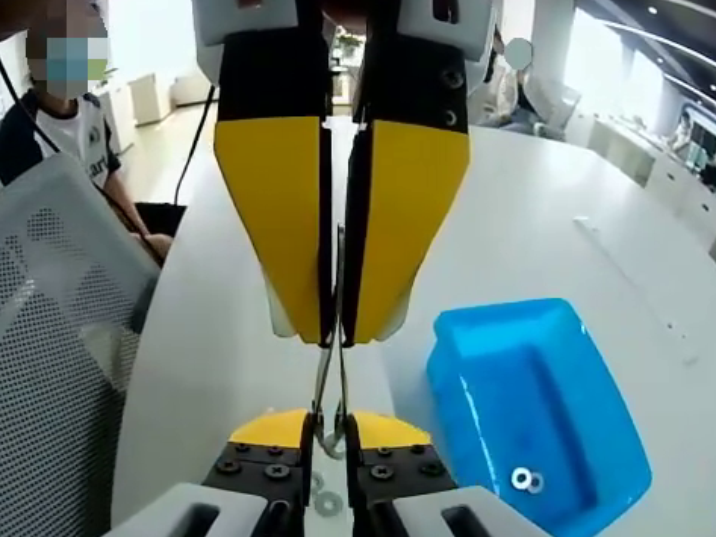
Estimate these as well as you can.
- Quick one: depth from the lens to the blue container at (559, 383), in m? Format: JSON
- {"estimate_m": 0.205}
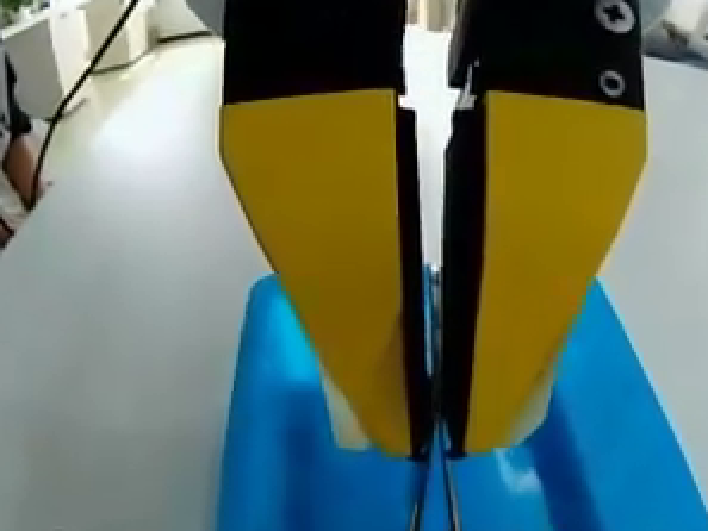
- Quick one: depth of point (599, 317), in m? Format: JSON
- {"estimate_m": 0.154}
